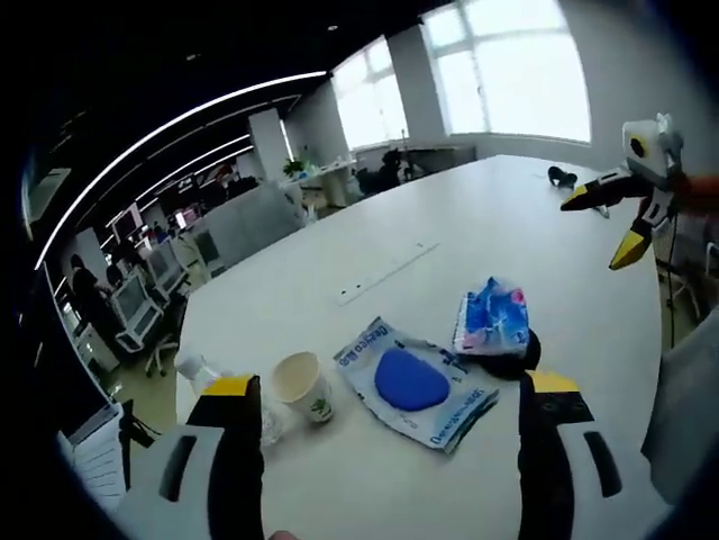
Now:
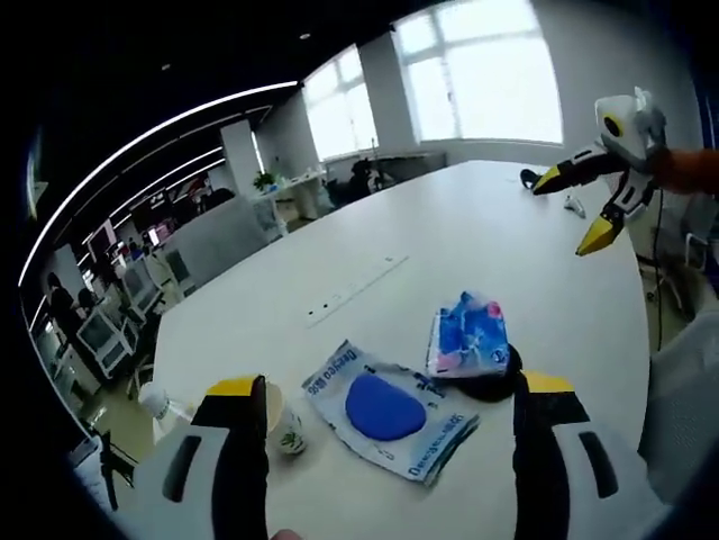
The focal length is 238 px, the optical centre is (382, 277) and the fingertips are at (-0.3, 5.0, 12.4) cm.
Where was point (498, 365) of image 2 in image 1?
[519, 345]
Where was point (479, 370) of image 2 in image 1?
[501, 349]
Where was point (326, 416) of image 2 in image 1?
[355, 387]
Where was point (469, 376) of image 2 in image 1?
[492, 354]
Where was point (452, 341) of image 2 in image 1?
[477, 322]
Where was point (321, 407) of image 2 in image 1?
[351, 378]
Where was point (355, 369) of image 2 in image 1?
[385, 344]
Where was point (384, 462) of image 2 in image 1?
[408, 431]
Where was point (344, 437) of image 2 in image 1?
[371, 406]
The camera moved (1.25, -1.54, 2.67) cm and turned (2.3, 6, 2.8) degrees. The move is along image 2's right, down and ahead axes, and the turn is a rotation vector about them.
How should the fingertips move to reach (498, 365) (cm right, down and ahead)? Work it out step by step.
Match in image 1: (519, 345)
Lens distortion: too large to triangulate
Depth ≈ 23.6 cm
Right of the camera ≈ 13.2 cm
Down from the camera ≈ 10.0 cm
From the fingertips = (right, down, depth) - fingertips = (13.2, 10.0, 23.6) - (-0.3, 5.0, 12.4) = (13.5, 5.0, 11.2) cm
Would closing now pinch that exact spot? no
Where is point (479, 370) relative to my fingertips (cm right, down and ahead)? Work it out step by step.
Match in image 1: (501, 349)
Lens distortion: too large to triangulate
Depth ≈ 24.2 cm
Right of the camera ≈ 11.0 cm
Down from the camera ≈ 10.7 cm
From the fingertips = (right, down, depth) - fingertips = (11.0, 10.7, 24.2) - (-0.3, 5.0, 12.4) = (11.3, 5.7, 11.8) cm
Would closing now pinch that exact spot? no
